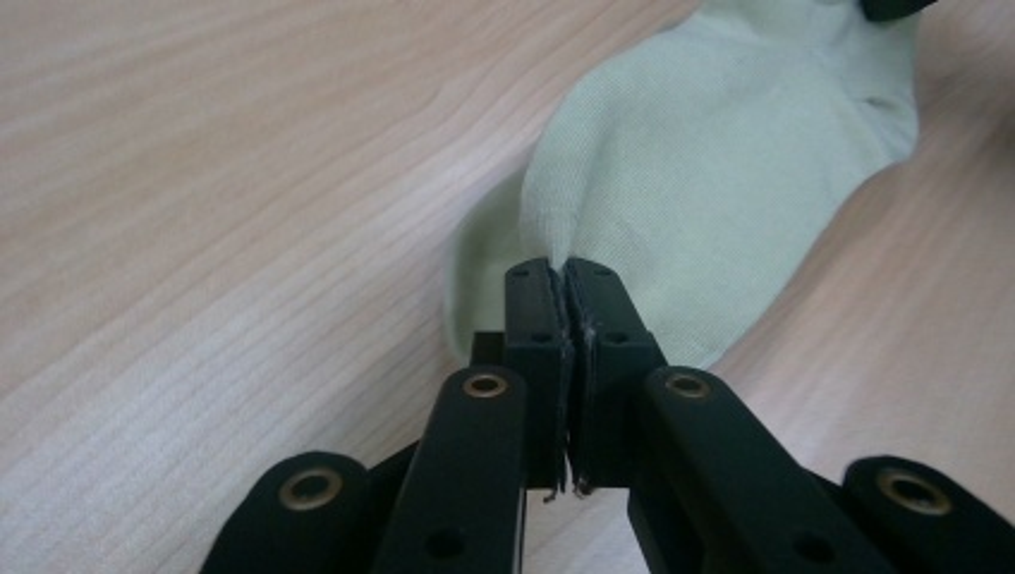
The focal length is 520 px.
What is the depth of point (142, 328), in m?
0.145
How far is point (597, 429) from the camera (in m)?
0.081
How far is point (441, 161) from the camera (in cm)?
18.4
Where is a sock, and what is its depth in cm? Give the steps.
Location: (721, 135)
Endpoints: (577, 84), (789, 279)
Span in pixels = sqrt((789 - 577)^2 + (279 - 84)^2) = 288 px
Real span: about 7.8 cm
Depth = focal length * real span / span in pixels = 520 * 7.8 / 288 = 14.1 cm
